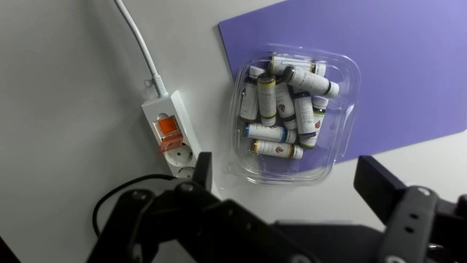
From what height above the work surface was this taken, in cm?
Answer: The camera is at 39.4 cm.
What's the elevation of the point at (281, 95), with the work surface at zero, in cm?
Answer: Its height is 2.7 cm.
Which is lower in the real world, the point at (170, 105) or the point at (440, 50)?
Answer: The point at (440, 50) is lower.
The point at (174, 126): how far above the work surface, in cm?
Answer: It's 3.6 cm up.
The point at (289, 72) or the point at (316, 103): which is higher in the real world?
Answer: It's the point at (289, 72).
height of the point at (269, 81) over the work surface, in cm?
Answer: It's 5.0 cm up.
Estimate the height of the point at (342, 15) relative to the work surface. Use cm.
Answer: It's 0.0 cm up.
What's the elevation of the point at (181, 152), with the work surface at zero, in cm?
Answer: It's 2.5 cm up.
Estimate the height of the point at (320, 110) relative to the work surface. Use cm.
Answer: Its height is 2.3 cm.
